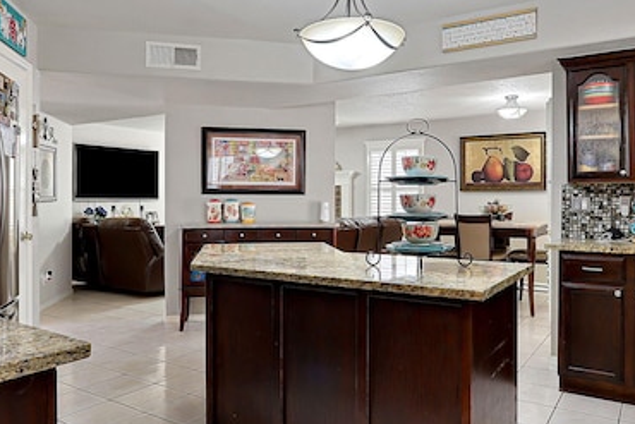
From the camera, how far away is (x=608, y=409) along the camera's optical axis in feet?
9.78

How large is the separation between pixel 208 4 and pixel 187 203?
2.27 meters

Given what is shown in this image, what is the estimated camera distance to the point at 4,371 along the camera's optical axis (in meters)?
0.94

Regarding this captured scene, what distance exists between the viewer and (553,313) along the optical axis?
12.6 feet

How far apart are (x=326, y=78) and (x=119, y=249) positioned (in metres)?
3.33

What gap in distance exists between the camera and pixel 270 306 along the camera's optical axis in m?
2.18

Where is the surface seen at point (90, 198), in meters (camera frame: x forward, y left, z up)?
(7.28, 3.00, 0.19)

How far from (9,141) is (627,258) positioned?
3316 mm

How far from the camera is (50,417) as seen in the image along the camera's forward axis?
3.49ft

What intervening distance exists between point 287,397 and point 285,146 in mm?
3666

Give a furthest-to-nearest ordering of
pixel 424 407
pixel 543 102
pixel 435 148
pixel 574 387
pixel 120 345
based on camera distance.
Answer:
pixel 435 148, pixel 543 102, pixel 120 345, pixel 574 387, pixel 424 407

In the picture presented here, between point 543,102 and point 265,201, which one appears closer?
point 265,201

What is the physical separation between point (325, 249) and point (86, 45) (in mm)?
2688

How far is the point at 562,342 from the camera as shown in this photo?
327 cm

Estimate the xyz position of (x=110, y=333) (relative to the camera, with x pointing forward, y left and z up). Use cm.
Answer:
(476, 178, -105)

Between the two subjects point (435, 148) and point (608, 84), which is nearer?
point (608, 84)

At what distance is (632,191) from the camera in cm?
348

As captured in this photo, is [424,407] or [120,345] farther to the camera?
[120,345]

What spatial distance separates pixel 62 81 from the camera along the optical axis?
457 cm

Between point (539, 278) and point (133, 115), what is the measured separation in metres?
5.45

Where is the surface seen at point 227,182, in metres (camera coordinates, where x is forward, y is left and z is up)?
(5.44, 0.89, 0.30)

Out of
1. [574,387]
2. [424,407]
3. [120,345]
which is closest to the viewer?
[424,407]

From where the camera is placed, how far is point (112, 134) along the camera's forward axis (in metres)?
7.63
